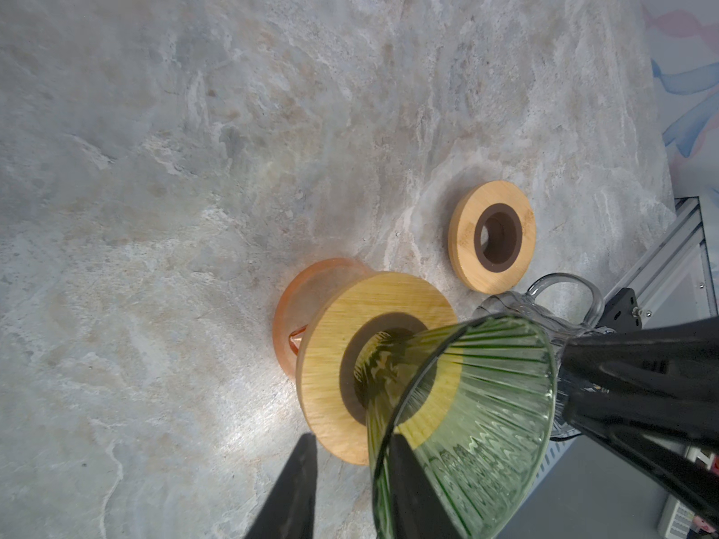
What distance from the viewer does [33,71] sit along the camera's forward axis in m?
0.170

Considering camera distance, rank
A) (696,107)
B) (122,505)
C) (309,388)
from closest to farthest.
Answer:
(309,388) → (122,505) → (696,107)

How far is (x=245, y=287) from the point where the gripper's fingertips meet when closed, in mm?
162

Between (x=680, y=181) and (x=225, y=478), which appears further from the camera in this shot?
(x=680, y=181)

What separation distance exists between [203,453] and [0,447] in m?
0.113

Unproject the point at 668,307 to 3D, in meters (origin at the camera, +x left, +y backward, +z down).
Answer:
(-0.480, -0.475, 0.055)

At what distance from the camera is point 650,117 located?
0.415 meters

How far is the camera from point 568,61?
344 mm

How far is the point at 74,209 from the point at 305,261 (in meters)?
0.146

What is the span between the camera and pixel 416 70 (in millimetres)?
268

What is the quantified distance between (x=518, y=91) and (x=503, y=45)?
0.145 ft

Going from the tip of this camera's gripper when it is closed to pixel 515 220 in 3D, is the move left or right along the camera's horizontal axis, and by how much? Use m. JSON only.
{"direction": "right", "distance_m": 0.152}

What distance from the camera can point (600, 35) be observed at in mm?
360

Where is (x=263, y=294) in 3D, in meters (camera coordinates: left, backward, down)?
(0.074, -0.231, 0.019)

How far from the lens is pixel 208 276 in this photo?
0.215 m

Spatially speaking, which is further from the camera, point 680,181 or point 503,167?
point 680,181

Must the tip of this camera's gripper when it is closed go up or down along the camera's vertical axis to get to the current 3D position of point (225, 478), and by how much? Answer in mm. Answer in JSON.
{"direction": "down", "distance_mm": 99}

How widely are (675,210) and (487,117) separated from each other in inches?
15.15

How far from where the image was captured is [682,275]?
0.483 m

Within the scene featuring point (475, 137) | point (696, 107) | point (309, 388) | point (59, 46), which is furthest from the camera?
point (696, 107)

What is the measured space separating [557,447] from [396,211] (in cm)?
36.6

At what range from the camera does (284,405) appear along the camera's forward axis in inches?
9.61

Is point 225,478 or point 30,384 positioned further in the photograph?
point 225,478

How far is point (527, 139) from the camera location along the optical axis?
1.079ft

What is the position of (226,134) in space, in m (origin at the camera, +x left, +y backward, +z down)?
(0.094, -0.212, -0.088)

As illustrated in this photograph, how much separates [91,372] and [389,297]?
197 mm

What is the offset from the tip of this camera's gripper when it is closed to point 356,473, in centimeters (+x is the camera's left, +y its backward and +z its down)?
(0.1, -18.4, 12.4)
